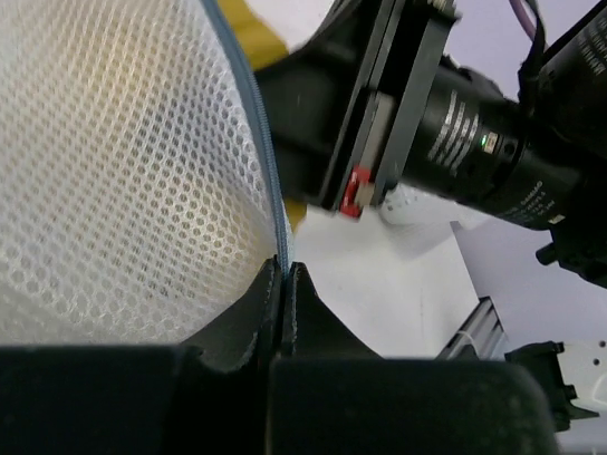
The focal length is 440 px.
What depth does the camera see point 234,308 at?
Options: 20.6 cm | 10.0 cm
10.0 cm
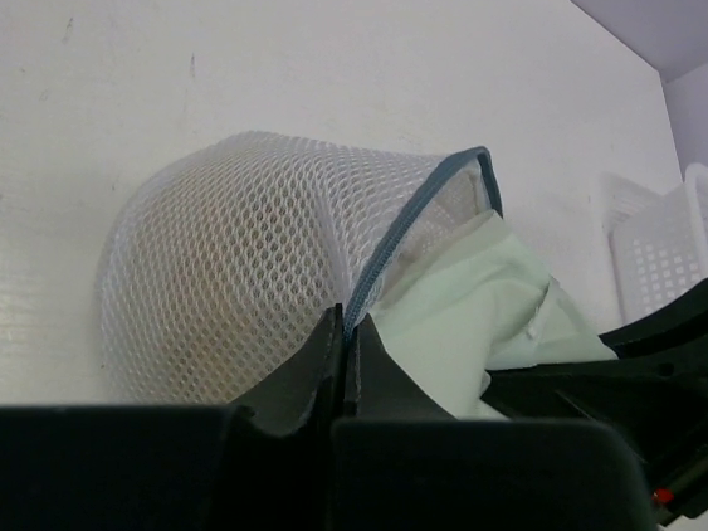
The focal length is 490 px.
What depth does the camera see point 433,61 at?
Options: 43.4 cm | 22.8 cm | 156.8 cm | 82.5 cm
43.4 cm
